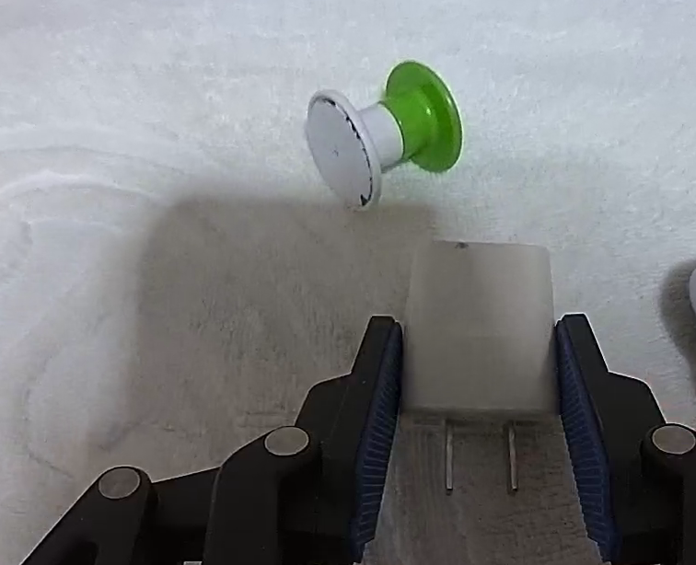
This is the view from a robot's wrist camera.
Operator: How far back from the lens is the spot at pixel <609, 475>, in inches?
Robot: Close to 2.8 in.
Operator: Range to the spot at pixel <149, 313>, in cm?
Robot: The camera is 14.1 cm from the spot at pixel <149, 313>.
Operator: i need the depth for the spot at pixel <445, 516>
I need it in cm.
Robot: Around 11.2 cm.
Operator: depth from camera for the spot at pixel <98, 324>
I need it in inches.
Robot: It's roughly 5.5 in from the lens.
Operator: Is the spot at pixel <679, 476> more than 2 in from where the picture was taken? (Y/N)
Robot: Y
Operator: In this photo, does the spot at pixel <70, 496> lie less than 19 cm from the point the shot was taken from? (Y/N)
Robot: Y
